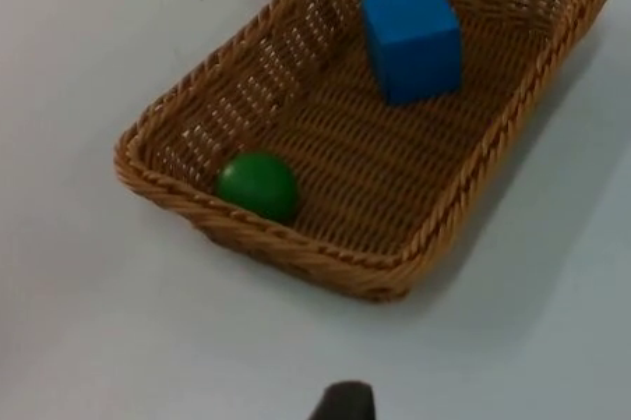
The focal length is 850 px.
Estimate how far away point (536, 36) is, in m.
0.584
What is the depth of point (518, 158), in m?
0.531
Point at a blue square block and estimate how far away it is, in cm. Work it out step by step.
Location: (412, 32)
Edges: (369, 52), (460, 31)
Apparent size = √((460 - 369)² + (52 - 31)²) = 93 px
Actual size ≈ 5.8 cm
Distance = focal length × actual size / apparent size = 850 × 5.8 / 93 = 53.0 cm
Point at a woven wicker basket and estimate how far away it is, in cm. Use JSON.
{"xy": [391, 179], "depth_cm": 50.3}
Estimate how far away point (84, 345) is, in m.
0.449
